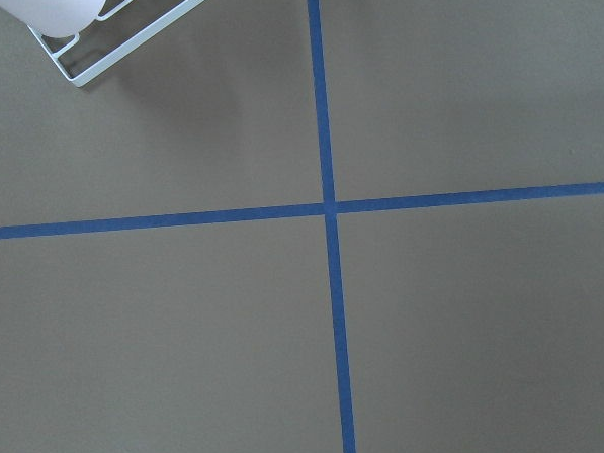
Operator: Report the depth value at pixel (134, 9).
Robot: 39.9 cm
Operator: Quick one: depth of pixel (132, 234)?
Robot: 38.7 cm
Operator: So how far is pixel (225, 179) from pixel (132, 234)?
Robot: 8.9 cm
